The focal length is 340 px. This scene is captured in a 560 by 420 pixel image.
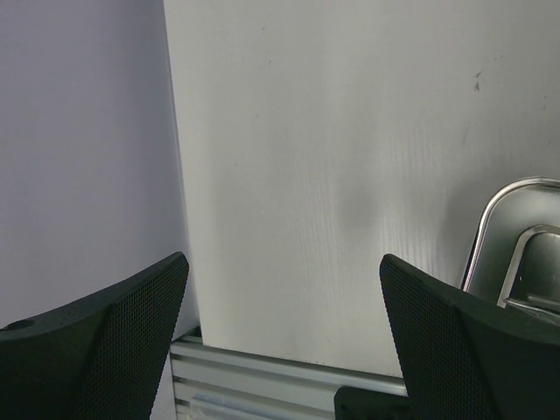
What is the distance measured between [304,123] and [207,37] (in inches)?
5.49

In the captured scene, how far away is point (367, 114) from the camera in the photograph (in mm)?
280

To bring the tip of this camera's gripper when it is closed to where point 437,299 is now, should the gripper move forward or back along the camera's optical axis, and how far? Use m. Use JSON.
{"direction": "back", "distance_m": 0.056}

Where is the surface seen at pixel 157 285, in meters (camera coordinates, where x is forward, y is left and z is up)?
(0.114, 0.043, -0.024)

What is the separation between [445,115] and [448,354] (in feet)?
0.707

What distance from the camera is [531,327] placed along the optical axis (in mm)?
69

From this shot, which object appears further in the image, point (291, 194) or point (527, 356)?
point (291, 194)

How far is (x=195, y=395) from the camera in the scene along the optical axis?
41.1 cm

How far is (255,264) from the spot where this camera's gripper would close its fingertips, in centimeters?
20.5

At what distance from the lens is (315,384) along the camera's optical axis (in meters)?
0.335

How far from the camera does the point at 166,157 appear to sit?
41.5cm

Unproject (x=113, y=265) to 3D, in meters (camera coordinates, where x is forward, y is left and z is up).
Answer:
(0.355, 0.181, -0.056)

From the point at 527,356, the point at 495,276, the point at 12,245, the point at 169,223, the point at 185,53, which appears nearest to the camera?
the point at 527,356

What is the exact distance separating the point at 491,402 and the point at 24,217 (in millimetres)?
338

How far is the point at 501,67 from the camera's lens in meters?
0.236

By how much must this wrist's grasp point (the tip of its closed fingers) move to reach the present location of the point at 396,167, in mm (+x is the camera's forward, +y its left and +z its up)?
(127, -91, 57)

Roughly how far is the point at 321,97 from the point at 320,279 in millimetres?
164

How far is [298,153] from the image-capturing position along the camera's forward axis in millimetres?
312

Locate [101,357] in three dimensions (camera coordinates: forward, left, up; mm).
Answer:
(79, 44, -34)

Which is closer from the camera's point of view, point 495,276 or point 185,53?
point 495,276

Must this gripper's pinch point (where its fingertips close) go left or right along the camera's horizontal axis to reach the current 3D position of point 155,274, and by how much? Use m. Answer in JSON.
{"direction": "left", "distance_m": 0.042}

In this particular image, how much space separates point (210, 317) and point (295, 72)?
274 mm

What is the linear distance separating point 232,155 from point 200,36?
0.126 m

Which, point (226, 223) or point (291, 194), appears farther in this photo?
point (226, 223)

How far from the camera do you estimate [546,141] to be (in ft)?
0.755

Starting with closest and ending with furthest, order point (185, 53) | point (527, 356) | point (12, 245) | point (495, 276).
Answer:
point (527, 356), point (495, 276), point (12, 245), point (185, 53)

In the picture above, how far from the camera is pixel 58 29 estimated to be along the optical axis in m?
0.309
